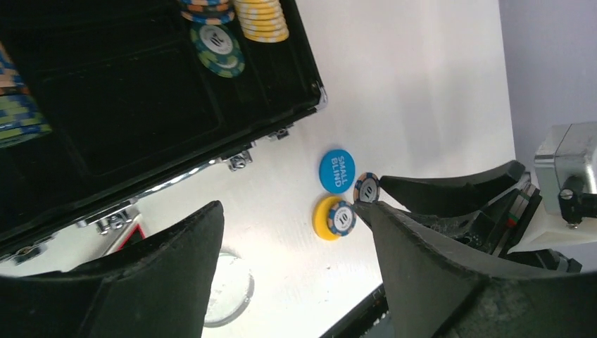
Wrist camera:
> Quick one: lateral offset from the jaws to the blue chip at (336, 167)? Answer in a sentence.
The lateral move that lines the hand up with the blue chip at (336, 167) is 4.3 cm to the right.
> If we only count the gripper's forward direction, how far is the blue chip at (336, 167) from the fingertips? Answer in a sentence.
The gripper's remaining advance to be level with the blue chip at (336, 167) is 13.5 cm.
